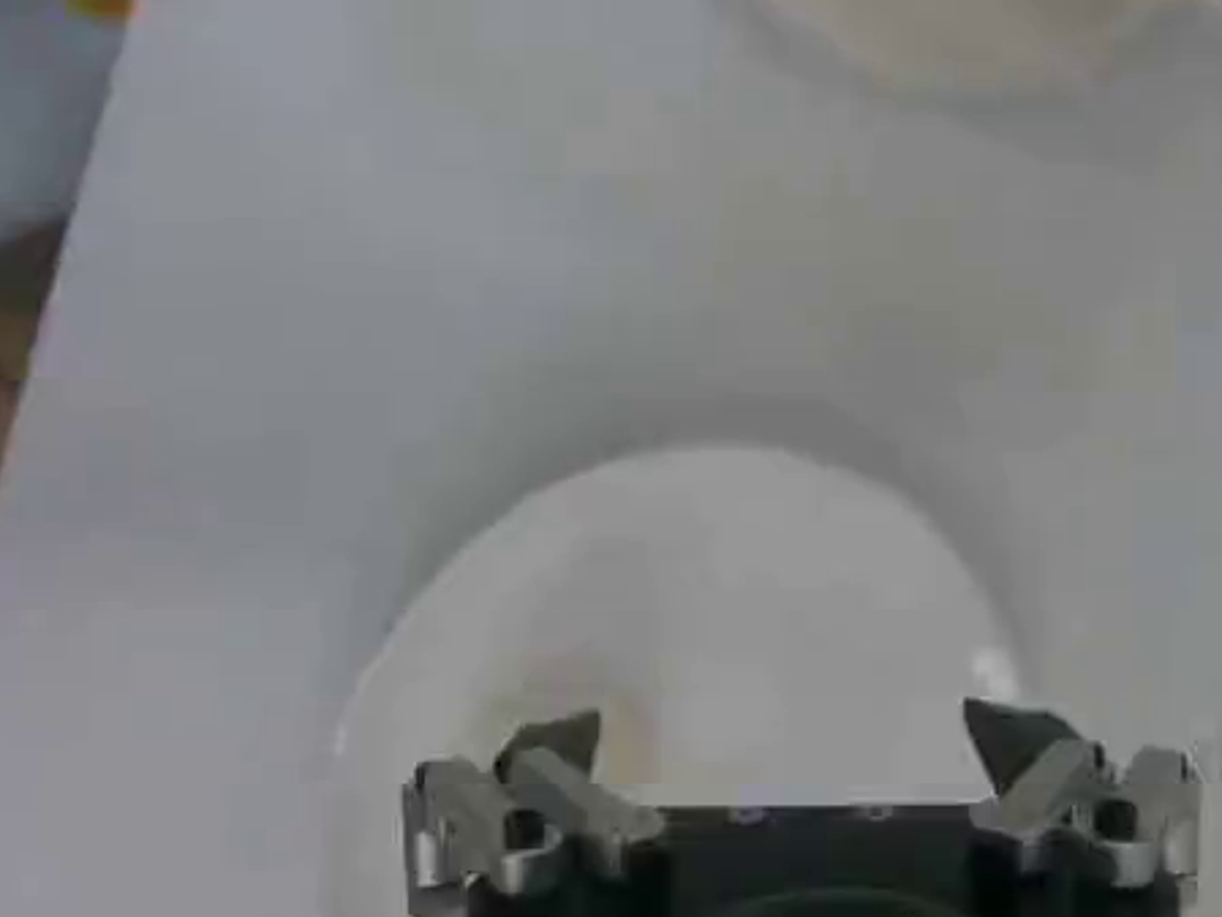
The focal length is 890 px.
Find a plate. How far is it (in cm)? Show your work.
Position in the image: (714, 627)
Edges: (338, 791), (964, 569)
Size in pixels = sqrt((964 - 338)**2 + (791 - 569)**2) = 664 px
Real size ~ 27.2 cm
Depth = focal length * real size / size in pixels = 890 * 27.2 / 664 = 36.5 cm
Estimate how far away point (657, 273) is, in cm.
37.0
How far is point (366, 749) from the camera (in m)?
0.325
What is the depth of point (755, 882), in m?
0.121
